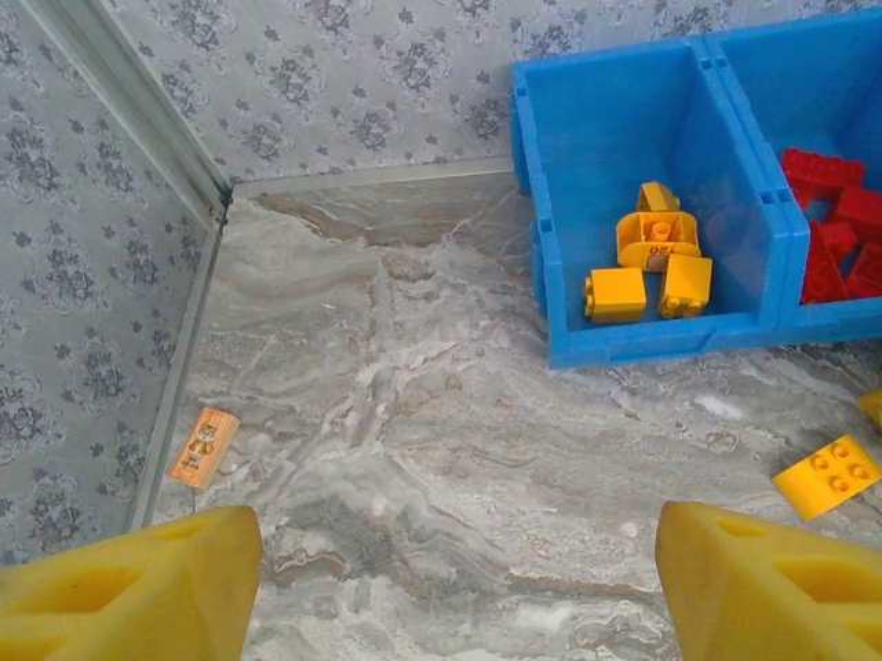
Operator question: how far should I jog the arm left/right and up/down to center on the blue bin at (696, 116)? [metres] 0.192 meters to the right; 0.042 meters up
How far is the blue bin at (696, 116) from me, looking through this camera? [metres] approx. 0.427 meters
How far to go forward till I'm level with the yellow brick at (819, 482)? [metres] approx. 0.206 meters
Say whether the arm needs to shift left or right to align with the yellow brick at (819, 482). right
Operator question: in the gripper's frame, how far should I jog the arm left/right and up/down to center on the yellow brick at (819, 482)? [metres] 0.238 meters to the right; 0.167 meters down
